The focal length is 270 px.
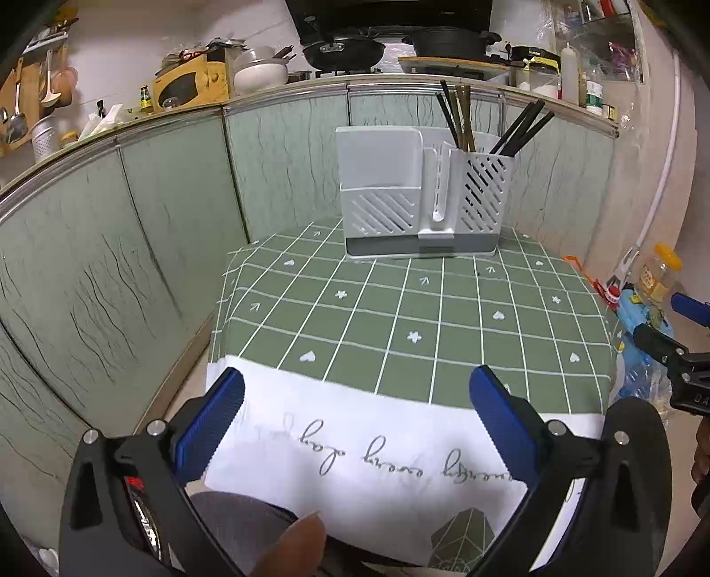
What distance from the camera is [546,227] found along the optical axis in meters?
0.719

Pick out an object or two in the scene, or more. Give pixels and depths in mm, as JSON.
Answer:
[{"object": "white slotted utensil holder", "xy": [422, 200], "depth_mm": 335}, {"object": "green checked cloth", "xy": [400, 311], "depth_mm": 304}]

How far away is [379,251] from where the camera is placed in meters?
0.382

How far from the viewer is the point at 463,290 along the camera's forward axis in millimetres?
327

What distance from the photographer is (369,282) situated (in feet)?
1.134

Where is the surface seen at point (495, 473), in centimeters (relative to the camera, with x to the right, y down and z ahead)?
(10.7, 13.6, 15.6)

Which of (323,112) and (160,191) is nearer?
(160,191)

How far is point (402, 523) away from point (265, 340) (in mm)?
220

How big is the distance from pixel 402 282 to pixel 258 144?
0.756 metres

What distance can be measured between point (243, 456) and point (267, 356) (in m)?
0.105

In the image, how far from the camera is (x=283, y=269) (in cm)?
38.0

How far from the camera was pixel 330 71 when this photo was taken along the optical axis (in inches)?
31.52

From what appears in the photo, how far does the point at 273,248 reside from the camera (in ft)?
1.393

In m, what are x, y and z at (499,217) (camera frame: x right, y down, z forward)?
(0.209, -0.113, 0.345)

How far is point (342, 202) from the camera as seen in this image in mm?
330

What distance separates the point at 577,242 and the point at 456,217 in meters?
0.739

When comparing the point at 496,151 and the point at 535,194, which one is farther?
the point at 535,194

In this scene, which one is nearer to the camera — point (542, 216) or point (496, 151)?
point (496, 151)
